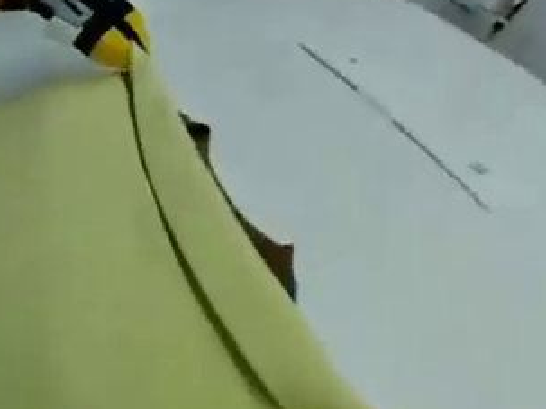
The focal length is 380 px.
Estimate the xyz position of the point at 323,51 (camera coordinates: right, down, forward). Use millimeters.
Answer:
(46, -179, 422)

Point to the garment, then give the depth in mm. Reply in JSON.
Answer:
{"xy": [74, 352], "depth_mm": 133}

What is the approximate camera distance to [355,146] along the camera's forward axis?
27.4 centimetres

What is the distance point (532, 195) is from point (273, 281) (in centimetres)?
25.1

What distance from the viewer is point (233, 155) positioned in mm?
247

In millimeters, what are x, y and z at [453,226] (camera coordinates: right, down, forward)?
(113, 12, 225)

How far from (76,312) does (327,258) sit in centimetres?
12.4

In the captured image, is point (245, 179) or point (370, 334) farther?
point (245, 179)

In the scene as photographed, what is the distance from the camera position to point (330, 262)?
19.0 cm

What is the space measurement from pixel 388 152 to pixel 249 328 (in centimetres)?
18.4

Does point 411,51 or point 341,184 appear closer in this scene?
point 341,184

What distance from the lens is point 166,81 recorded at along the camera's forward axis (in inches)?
12.56

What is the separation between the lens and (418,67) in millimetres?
450

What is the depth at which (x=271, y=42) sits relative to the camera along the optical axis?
0.420 meters

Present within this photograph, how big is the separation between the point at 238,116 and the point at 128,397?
21.1cm

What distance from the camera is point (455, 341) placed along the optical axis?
0.160 metres

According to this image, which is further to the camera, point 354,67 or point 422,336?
point 354,67

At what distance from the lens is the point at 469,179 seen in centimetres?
27.0
